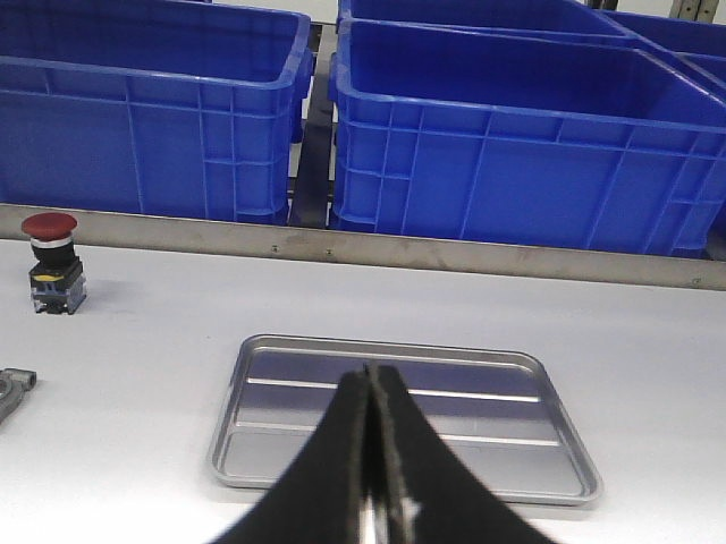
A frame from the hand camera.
Estimate the true distance between the surface at (574, 66) and the surface at (233, 290). Use a full sentence. The surface at (574, 66) and the surface at (233, 290) are 57.1 centimeters apart.
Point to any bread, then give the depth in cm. The camera can't see the bread from here.
Determine whether the tray at (499, 482) or the surface at (324, 309) is closer to the camera. Use a full sentence. Between the surface at (324, 309) and the tray at (499, 482), the nearer to the camera turns out to be the tray at (499, 482).
